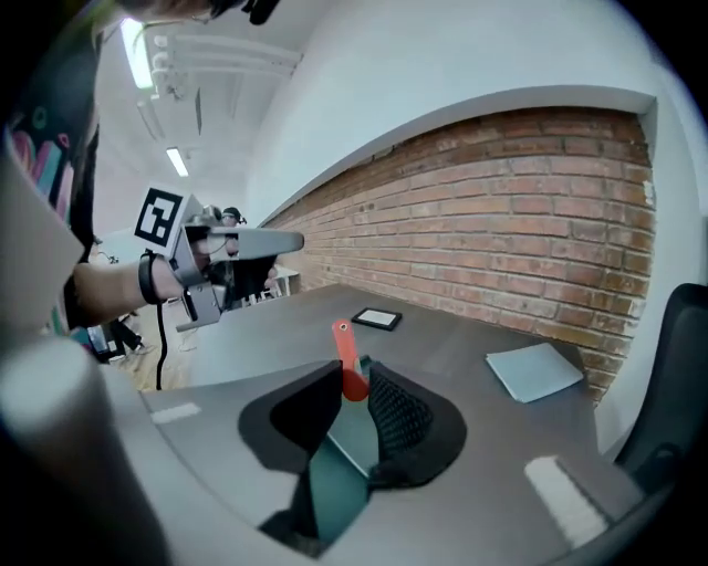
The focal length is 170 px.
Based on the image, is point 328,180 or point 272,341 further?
point 328,180

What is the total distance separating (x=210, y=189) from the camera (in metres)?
3.12

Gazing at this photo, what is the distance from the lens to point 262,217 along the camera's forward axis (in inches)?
84.25

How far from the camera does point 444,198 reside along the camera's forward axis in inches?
19.67

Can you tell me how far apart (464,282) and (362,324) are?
0.38m

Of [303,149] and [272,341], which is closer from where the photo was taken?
[272,341]

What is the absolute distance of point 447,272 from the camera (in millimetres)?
554

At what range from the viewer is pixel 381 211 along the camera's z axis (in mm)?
731

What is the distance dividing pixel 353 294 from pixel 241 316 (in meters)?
0.56

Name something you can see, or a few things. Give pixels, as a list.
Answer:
- red utility knife (349, 360)

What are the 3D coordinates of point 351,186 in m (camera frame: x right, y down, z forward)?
(-0.023, -0.521, 0.844)

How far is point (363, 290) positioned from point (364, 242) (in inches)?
10.36

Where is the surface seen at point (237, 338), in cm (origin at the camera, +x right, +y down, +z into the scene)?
(-40.8, 20.0, 48.8)

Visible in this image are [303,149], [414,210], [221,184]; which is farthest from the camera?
[221,184]

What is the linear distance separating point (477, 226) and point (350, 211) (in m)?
0.65

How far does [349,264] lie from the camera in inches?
39.63

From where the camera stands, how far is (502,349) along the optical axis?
13.13 inches

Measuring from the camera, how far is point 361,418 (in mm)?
232
